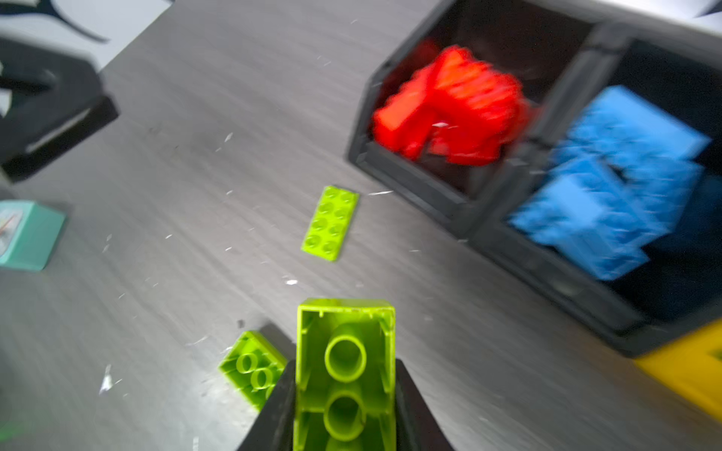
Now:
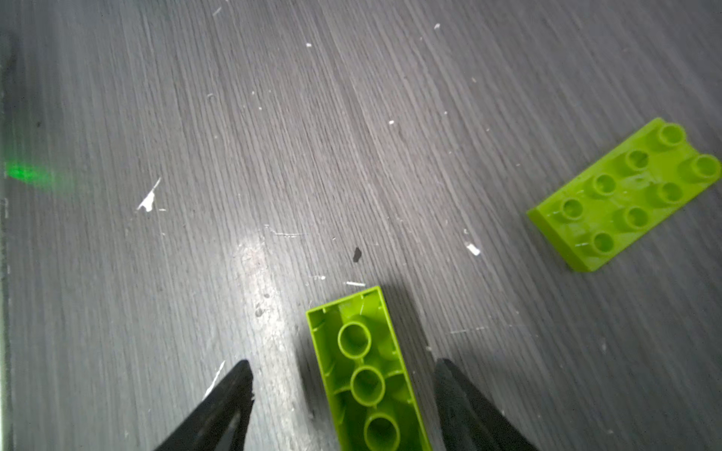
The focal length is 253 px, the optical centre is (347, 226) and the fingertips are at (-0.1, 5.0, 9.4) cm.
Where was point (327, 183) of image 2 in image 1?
[210, 299]
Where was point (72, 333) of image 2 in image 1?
out of view
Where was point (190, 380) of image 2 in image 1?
out of view
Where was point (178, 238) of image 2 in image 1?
[136, 390]
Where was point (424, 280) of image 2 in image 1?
[277, 312]
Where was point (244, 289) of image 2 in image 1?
[190, 387]
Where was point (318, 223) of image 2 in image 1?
[214, 322]
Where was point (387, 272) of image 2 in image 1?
[259, 320]
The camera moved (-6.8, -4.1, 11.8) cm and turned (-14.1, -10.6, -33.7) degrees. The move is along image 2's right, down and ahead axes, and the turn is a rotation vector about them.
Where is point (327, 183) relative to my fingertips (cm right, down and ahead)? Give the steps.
In image 1: (210, 299)
Lens distortion: small, but non-square pixels can throw off triangulation
Estimated depth: about 13.3 cm
Right of the camera: about -1.1 cm
Down from the camera: about -2.1 cm
From the fingertips = (right, down, depth) - fingertips = (-1.1, -2.1, 13.3) - (-0.1, 5.0, 9.4) = (-1.0, -7.1, 3.9) cm
Between the fingers? no
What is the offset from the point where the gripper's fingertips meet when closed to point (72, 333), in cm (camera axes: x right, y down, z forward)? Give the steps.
In image 1: out of view, so can't triangulate
Estimated depth: about 14.1 cm
Right of the camera: about -15.4 cm
Down from the camera: about 5.6 cm
From the fingertips = (right, down, depth) - fingertips = (-15.4, 5.6, 14.1) - (-0.1, 5.0, 9.4) = (-15.3, 0.6, 4.7) cm
Between the fingers? no
